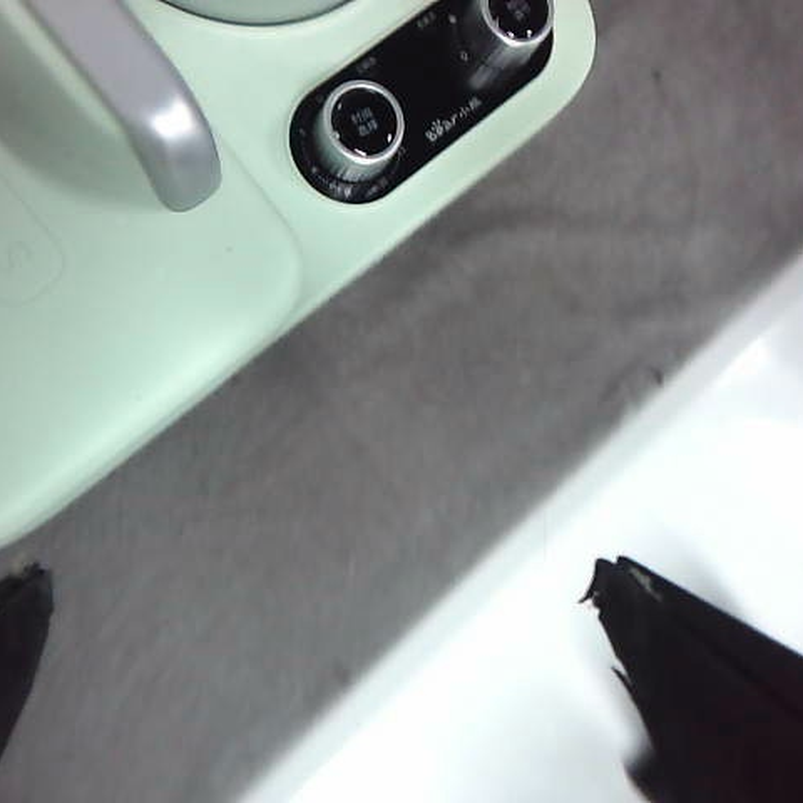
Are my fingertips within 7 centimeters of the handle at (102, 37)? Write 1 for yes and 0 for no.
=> 0
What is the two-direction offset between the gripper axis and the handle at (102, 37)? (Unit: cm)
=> Left 6.8 centimeters, up 9.3 centimeters.
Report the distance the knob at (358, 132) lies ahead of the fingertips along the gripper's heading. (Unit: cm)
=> Approx. 20.6 centimeters.
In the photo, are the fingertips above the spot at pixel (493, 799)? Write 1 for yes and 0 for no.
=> 1.
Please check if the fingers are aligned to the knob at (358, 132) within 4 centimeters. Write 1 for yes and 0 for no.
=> 0
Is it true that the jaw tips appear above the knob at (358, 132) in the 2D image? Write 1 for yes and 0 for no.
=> 0.
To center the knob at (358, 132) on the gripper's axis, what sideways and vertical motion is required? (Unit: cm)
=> Right 1.1 centimeters, up 6.6 centimeters.
